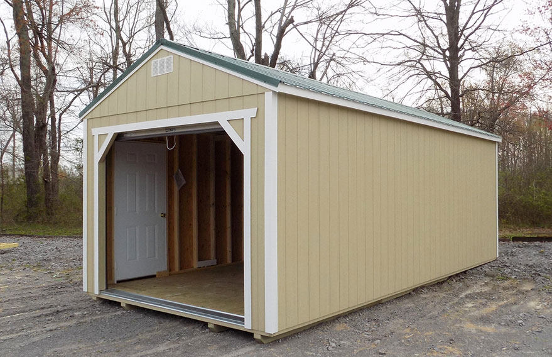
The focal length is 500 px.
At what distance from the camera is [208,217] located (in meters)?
8.12

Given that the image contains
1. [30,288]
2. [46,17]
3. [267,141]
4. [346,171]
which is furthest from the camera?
[46,17]

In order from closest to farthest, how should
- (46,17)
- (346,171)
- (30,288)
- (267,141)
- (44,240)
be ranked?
(267,141)
(346,171)
(30,288)
(44,240)
(46,17)

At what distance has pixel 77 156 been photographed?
1797 cm

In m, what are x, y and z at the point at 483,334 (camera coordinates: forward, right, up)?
(4.78, 1.98, -1.49)

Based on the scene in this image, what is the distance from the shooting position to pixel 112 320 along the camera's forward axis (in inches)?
209

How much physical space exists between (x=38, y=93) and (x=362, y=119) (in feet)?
47.7

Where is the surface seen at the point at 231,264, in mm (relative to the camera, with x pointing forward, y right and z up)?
(8219, -732, -1417)

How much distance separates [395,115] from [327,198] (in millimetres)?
1734

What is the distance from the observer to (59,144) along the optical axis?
60.9ft

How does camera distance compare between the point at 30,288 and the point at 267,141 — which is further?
the point at 30,288

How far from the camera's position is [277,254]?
172 inches

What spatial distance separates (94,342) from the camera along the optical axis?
456 centimetres

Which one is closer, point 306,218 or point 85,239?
point 306,218

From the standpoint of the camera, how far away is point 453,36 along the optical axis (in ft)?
48.5

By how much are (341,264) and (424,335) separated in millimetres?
1031

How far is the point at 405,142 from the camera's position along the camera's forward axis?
6.30 meters

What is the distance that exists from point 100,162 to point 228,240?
2902 mm

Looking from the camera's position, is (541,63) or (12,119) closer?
(541,63)

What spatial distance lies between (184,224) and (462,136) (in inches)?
179

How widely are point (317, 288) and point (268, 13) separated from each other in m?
12.4

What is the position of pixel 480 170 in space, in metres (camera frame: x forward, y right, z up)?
(8.50, 3.47, 0.14)

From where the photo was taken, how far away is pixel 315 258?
15.7ft
